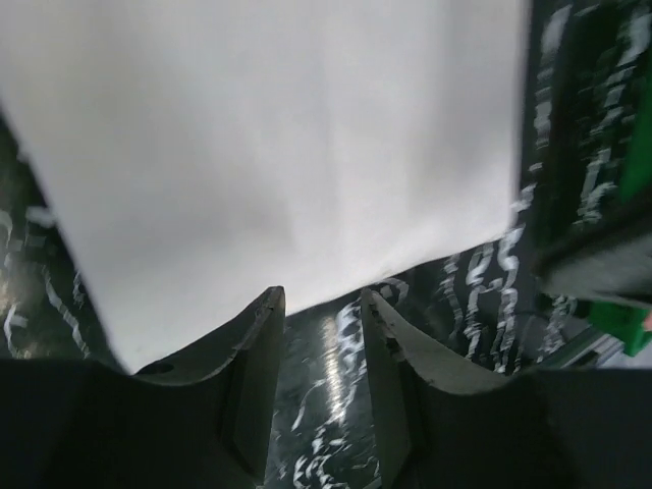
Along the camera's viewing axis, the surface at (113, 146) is 15.8 cm out.
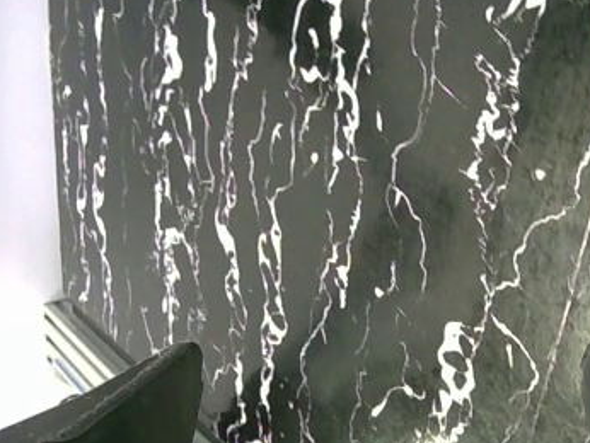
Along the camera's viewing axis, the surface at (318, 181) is 40.6 cm out.
